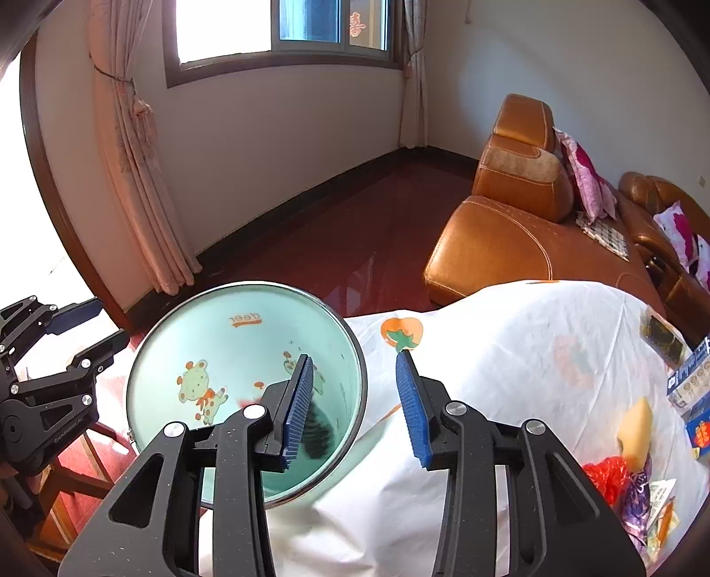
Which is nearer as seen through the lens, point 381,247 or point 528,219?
point 528,219

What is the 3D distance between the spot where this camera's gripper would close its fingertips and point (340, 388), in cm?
17.8

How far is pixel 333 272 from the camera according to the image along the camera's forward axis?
4.035ft

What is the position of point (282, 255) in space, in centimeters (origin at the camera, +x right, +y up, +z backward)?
(-33.6, 17.4, -130.7)

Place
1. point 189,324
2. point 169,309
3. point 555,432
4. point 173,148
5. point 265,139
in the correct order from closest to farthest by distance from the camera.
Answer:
point 555,432 < point 189,324 < point 173,148 < point 169,309 < point 265,139

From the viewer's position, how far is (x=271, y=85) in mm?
979

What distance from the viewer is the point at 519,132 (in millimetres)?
907

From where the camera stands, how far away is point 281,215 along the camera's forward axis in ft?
4.765

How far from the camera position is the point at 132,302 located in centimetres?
86.4

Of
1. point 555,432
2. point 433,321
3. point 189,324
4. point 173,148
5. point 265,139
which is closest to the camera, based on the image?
point 555,432

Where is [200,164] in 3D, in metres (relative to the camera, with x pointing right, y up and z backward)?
(-0.620, 0.526, -0.920)

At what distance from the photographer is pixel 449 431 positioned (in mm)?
72

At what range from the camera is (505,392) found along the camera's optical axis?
6.92 inches

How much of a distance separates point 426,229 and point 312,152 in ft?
2.631

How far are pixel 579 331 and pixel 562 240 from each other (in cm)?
76.9

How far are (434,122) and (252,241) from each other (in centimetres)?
198.4

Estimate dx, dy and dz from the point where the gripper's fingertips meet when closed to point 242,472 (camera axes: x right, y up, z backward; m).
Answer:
(-0.028, -0.008, 0.077)

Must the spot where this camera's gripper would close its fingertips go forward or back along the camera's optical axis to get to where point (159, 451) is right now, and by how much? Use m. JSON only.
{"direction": "back", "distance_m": 0.076}

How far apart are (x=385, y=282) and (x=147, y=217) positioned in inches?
38.91

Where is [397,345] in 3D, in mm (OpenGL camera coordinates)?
(85, -99, -495)

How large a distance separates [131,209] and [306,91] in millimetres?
1053

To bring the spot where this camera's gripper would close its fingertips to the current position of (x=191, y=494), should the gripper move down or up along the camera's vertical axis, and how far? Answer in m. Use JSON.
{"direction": "down", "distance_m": 0.021}

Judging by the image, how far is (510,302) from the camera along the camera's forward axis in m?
0.255

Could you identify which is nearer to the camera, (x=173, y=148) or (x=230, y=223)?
(x=173, y=148)

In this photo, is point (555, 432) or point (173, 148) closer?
point (555, 432)

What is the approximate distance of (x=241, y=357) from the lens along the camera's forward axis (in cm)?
33.7

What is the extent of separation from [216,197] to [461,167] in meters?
2.135
